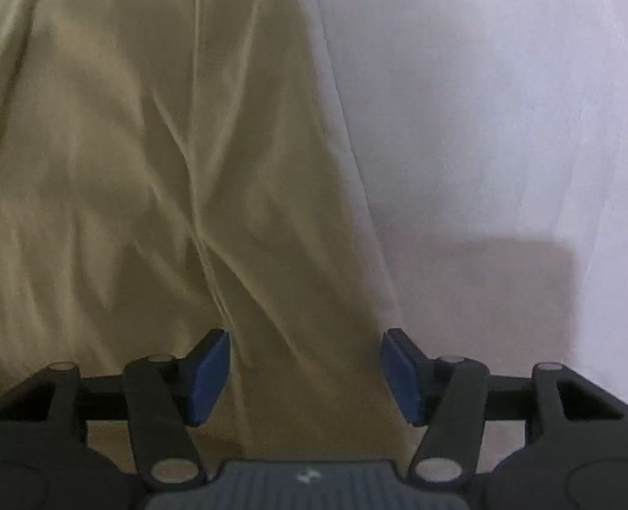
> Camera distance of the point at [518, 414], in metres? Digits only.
0.08
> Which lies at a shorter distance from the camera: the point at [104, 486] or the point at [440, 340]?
point at [104, 486]
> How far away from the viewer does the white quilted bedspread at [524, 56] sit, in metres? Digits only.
0.15
